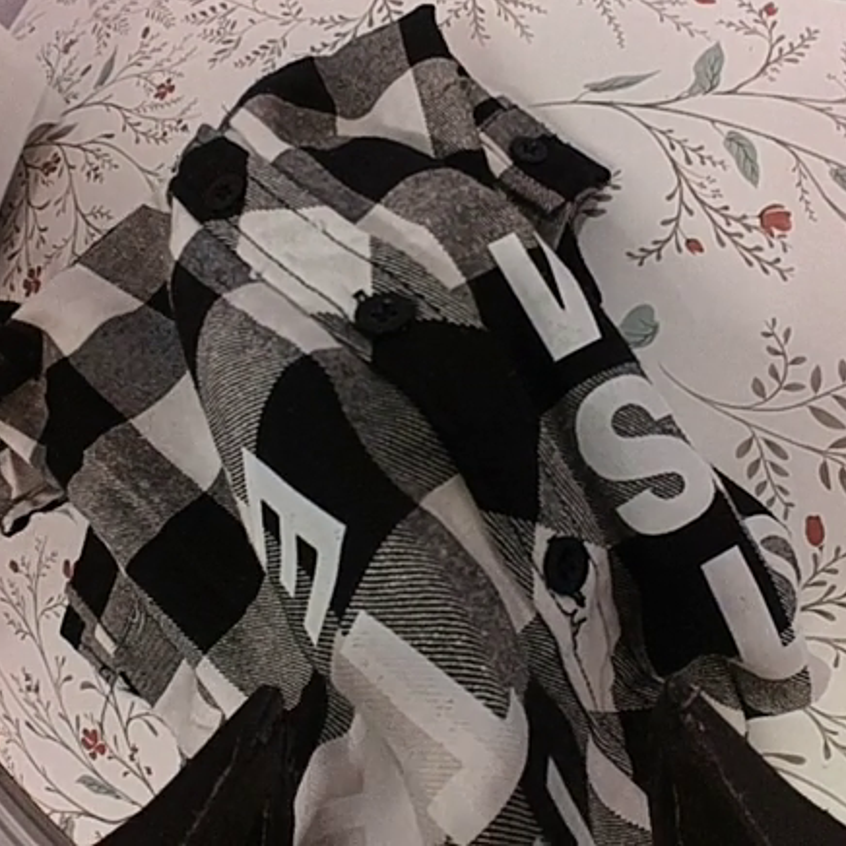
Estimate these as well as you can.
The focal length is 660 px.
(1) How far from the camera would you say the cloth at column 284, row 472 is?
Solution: Approx. 12.1 cm.
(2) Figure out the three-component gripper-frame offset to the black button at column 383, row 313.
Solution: 1.8 cm left, 3.9 cm up, 7.3 cm forward.
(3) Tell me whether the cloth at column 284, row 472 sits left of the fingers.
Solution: Yes.
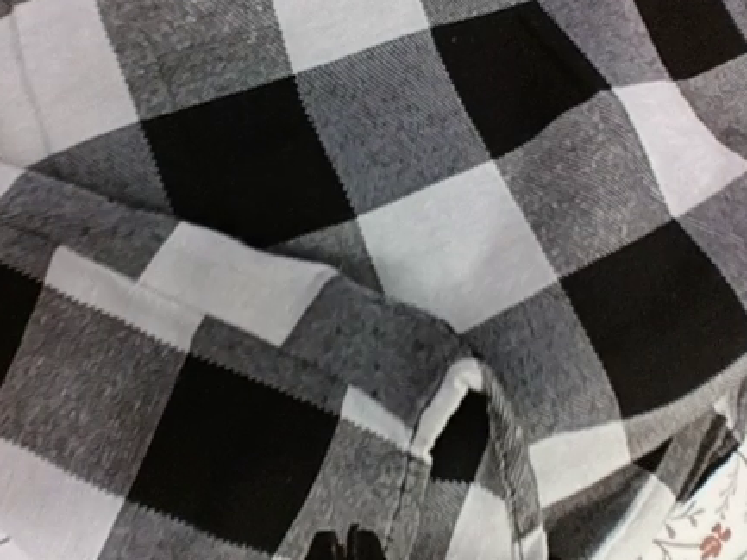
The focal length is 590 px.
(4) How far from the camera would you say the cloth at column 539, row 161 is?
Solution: Approx. 14.5 cm.
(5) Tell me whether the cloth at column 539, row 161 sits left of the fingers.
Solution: No.
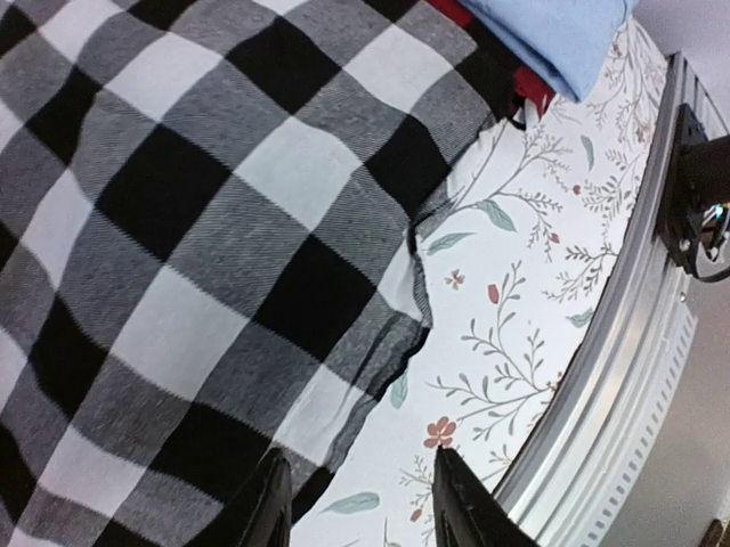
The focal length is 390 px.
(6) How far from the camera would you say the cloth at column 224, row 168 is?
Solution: Approx. 13.1 cm.
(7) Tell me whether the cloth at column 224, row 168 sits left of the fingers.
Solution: Yes.
